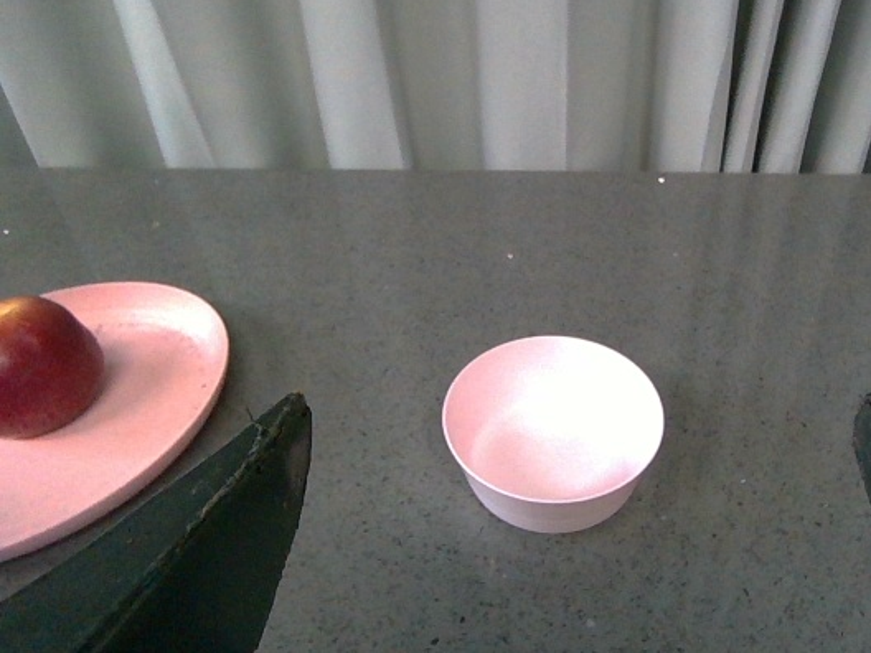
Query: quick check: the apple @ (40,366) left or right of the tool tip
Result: left
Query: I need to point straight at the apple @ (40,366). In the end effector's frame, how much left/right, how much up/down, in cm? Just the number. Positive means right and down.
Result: [-29.3, 17.2]
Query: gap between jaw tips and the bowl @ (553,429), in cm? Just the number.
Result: 31.8
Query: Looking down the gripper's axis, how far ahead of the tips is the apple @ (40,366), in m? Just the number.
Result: 0.222
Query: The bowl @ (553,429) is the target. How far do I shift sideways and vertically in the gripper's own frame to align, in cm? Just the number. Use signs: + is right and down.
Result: [0.7, 22.3]
